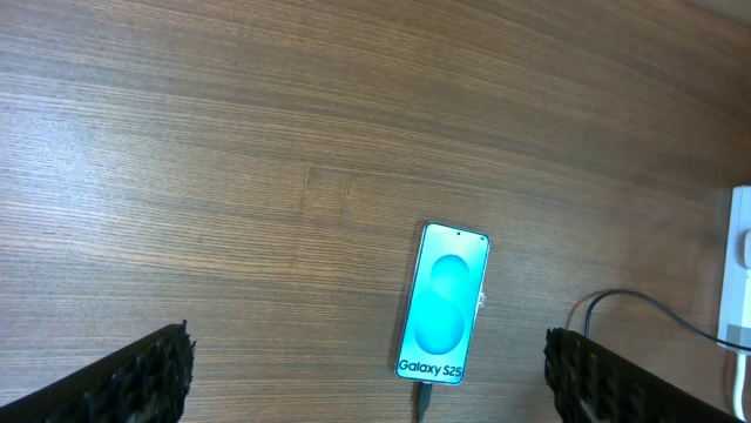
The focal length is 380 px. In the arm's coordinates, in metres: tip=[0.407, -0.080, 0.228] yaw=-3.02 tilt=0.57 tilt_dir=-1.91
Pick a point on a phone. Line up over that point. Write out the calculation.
Phone: at (454, 247)
Spot straight below the gripper: (297, 263)
Gap right in the image: about 0.146 m
Gap up in the image: about 0.013 m
Image right, in the arm's axes = (cos(yaw), sin(yaw)) = (cos(-3.02), sin(-3.02)) = (-0.993, -0.121)
Image up, in the arm's axes = (-sin(yaw), cos(yaw)) = (0.121, -0.993)
Move = gap right * image right + gap up * image up = 0.146 * (-0.993, -0.121) + 0.013 * (0.121, -0.993) = (-0.143, -0.031) m
Target = tip + move = (0.407, -0.080) + (-0.143, -0.031) = (0.264, -0.111) m
Length of the move = sqrt((-0.143)^2 + (-0.031)^2) = 0.146 m
Lined up before the move (within 0.02 m)? 0.146 >= 0.02, so no
